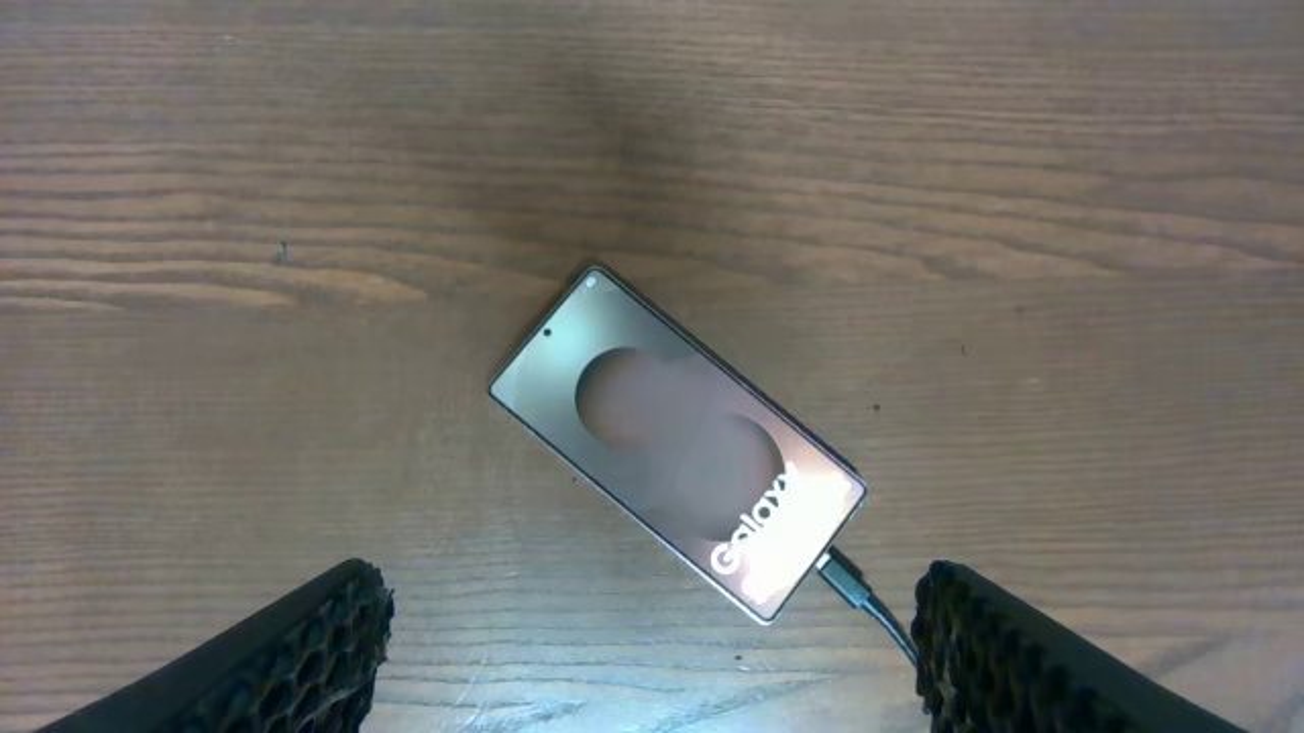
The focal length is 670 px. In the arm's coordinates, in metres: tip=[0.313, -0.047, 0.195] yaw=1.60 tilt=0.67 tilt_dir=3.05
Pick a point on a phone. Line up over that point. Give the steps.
Phone: pixel (636, 404)
Going straight down, the gripper lands at: (609, 537)
Offset right in the picture ≈ 0.010 m
Offset up in the picture ≈ 0.059 m
Picture right, in the arm's axes = (cos(yaw), sin(yaw)) = (cos(1.60), sin(1.60)) = (-0.029, 1.000)
Picture up, in the arm's axes = (-sin(yaw), cos(yaw)) = (-1.000, -0.029)
Move = offset right × picture right + offset up × picture up = 0.010 × (-0.029, 1.000) + 0.059 × (-1.000, -0.029) = (-0.059, 0.008) m
Target = tip + move = (0.313, -0.047) + (-0.059, 0.008) = (0.254, -0.039) m
Distance to move = √((-0.059)² + 0.008²) = 0.060 m
Lined up before moving (within 0.02 m)? 0.060 ≥ 0.02, so no
